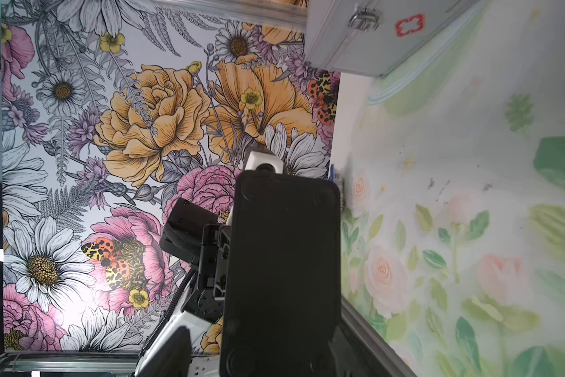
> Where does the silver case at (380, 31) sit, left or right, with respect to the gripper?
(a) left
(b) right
b
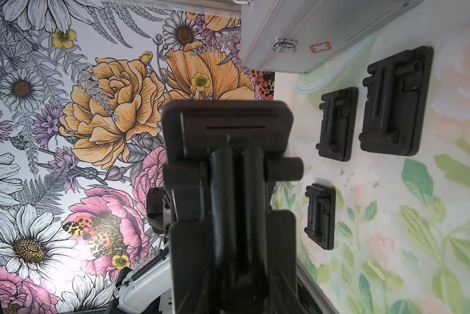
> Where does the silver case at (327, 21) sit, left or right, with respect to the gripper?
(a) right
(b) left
a
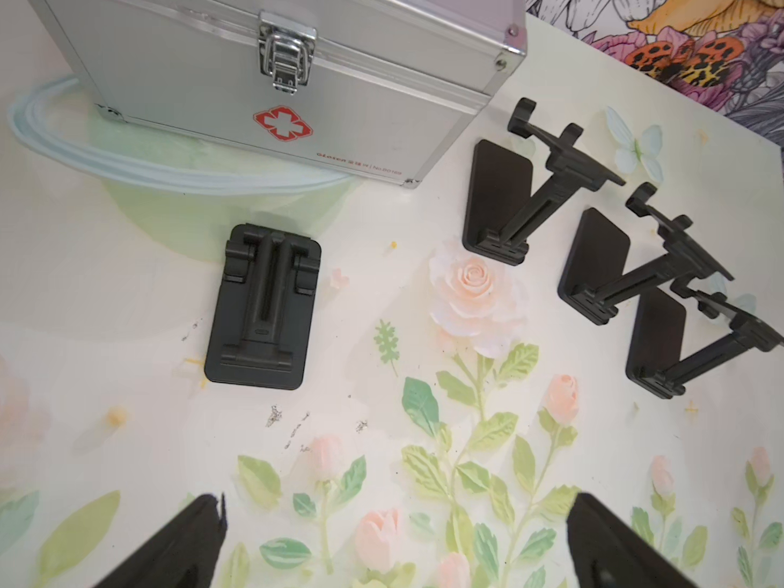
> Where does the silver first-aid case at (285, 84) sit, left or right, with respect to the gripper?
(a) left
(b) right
a
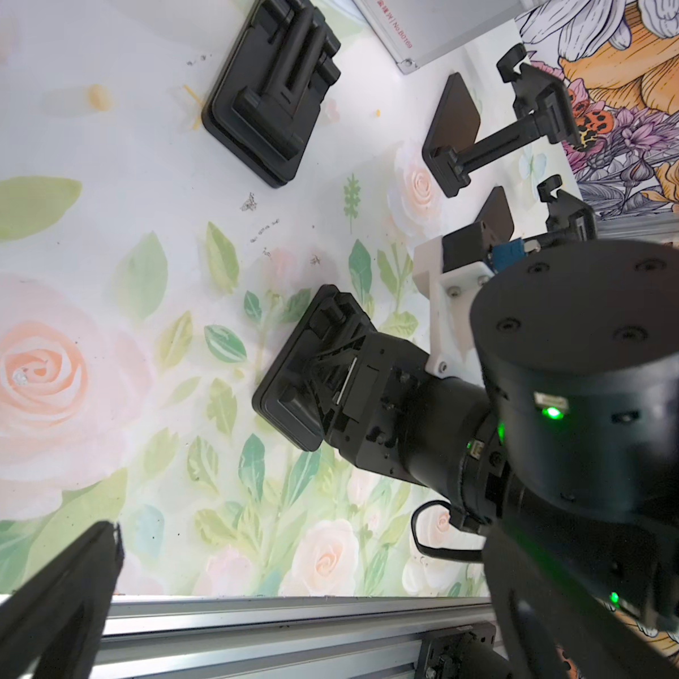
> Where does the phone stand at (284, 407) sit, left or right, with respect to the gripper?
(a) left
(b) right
a
